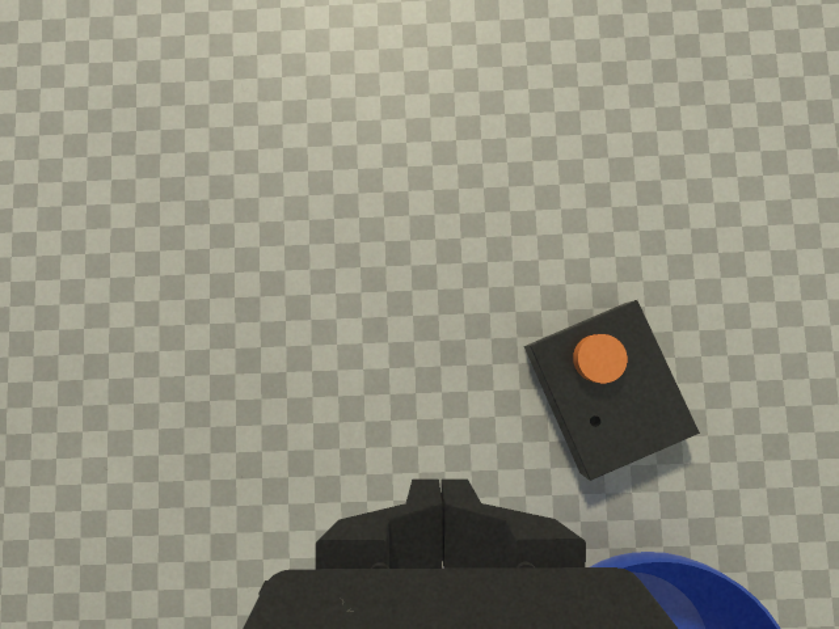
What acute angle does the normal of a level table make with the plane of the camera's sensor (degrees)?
85 deg.
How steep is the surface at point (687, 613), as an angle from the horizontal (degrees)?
0 deg.
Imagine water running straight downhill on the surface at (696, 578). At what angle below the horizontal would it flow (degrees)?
53 deg.
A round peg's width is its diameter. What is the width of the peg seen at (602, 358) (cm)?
2 cm.
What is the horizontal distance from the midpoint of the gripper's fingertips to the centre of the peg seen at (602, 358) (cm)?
9 cm.
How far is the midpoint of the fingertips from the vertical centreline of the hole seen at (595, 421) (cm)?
7 cm.
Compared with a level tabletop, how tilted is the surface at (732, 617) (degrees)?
53 deg.
